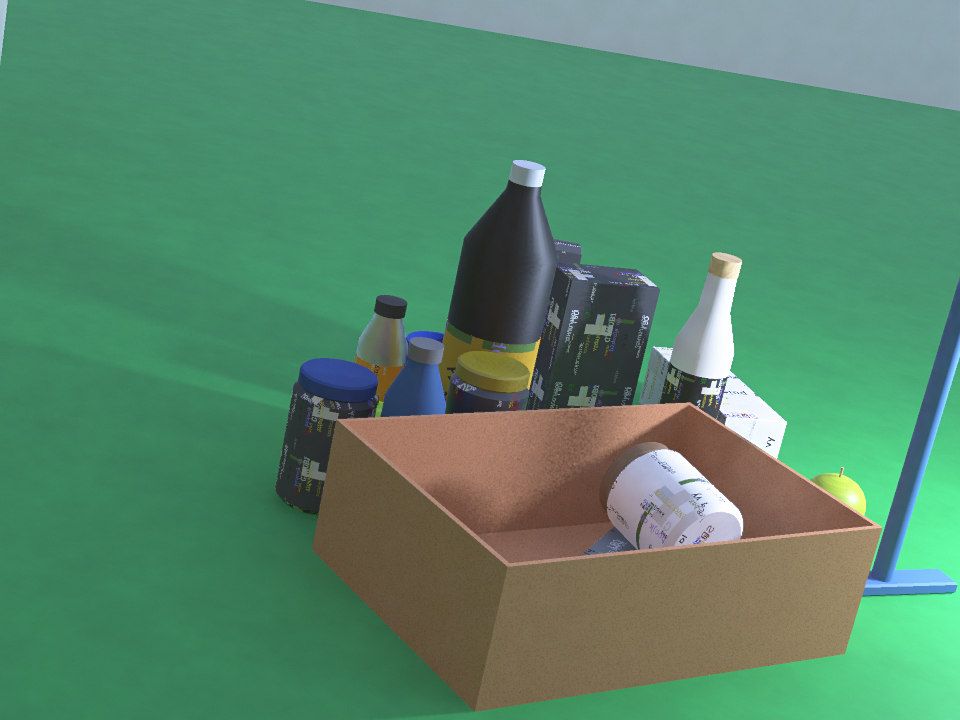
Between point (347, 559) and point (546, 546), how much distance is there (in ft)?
0.720

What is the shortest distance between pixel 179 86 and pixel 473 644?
1897 millimetres

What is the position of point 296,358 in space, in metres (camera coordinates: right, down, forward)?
(-0.196, -0.002, 1.995)

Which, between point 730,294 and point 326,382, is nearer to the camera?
point 326,382

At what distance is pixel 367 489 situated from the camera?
58.83 inches

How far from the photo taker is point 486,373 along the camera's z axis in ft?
5.335

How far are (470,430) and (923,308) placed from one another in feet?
4.206

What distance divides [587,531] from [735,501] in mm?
138

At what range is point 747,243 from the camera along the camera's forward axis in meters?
2.858

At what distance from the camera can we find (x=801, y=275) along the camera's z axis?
2743mm

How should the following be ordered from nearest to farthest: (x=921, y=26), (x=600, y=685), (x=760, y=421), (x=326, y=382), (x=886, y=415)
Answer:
(x=600, y=685), (x=326, y=382), (x=760, y=421), (x=886, y=415), (x=921, y=26)

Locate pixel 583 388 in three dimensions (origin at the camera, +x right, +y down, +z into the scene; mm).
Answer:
(106, 29, 1909)

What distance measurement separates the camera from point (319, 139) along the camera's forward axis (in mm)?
2934

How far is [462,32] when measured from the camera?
4128mm

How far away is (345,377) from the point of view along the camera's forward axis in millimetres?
1617

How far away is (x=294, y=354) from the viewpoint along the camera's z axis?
200.5cm

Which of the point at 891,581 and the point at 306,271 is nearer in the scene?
the point at 891,581
